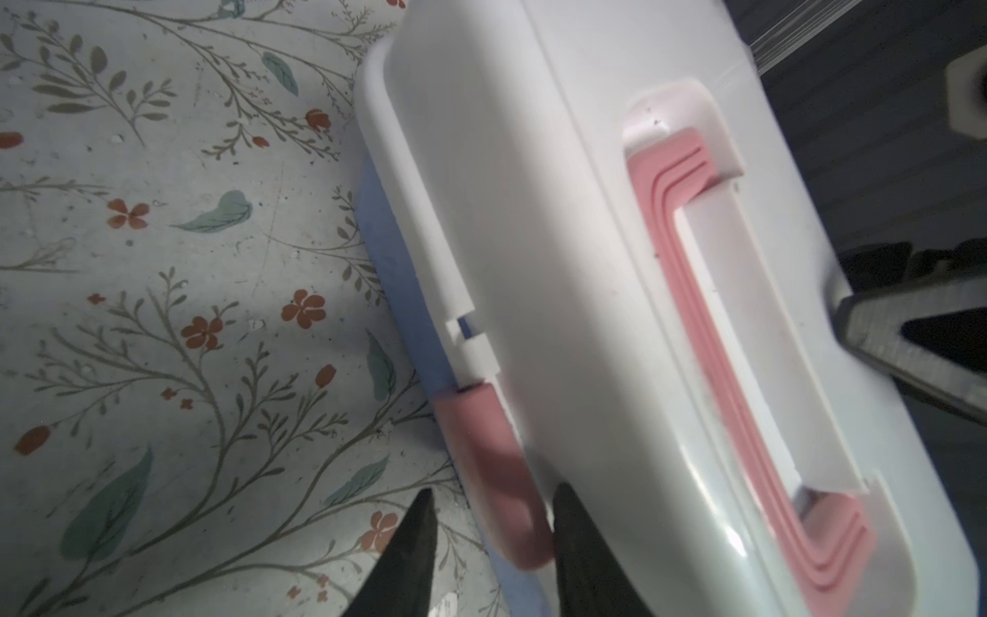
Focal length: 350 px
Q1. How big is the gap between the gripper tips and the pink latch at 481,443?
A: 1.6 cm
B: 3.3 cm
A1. A

